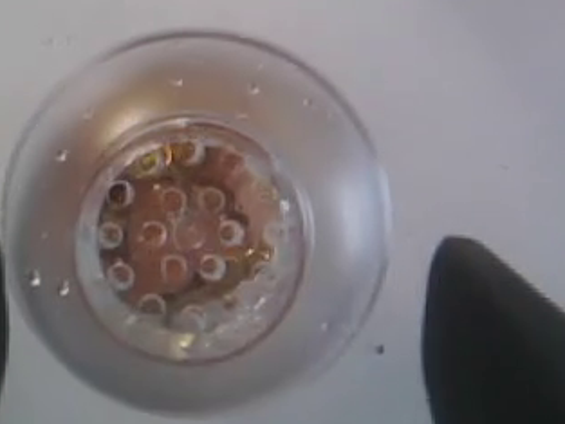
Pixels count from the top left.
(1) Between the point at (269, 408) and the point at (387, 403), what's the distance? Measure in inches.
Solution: Roughly 2.0 inches.
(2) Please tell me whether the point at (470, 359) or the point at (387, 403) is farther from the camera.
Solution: The point at (387, 403).
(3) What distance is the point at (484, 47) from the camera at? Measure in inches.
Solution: Roughly 15.3 inches.
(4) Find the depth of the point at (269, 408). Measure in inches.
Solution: Roughly 14.9 inches.
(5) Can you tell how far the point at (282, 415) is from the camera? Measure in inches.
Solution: Roughly 14.9 inches.
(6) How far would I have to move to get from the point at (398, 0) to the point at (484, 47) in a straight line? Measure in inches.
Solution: Roughly 1.7 inches.
